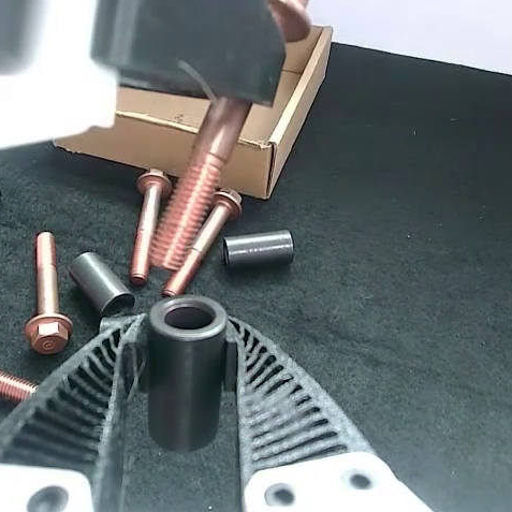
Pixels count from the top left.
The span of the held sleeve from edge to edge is 0.8 inches.
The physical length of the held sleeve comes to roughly 1.7 inches.
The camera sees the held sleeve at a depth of 4.5 inches.
